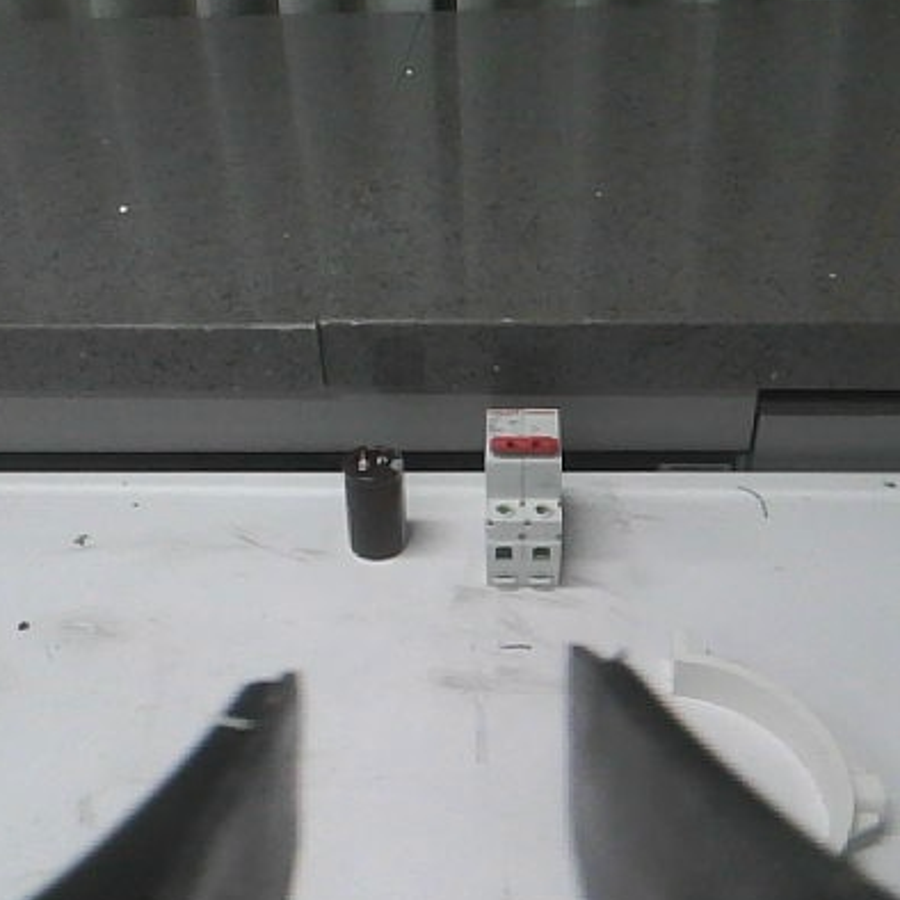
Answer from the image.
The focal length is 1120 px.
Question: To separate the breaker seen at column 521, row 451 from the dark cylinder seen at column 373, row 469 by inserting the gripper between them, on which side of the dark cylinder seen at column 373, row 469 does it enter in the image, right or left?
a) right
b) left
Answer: a) right

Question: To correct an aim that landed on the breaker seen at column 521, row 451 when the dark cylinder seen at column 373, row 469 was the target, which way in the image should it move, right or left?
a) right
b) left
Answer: b) left

